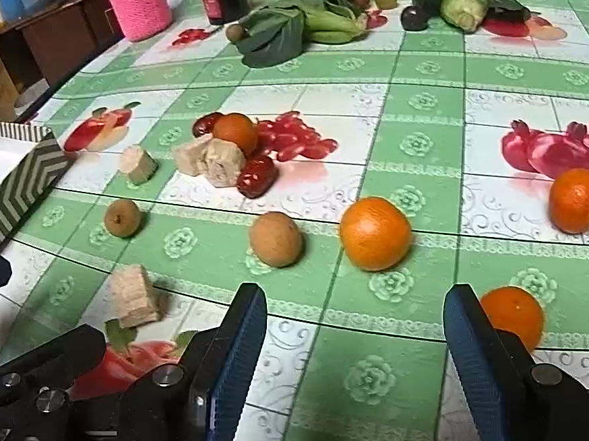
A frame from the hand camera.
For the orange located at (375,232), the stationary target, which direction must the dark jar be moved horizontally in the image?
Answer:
right
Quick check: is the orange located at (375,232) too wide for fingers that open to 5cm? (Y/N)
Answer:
N
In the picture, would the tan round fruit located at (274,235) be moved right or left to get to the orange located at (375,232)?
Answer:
right
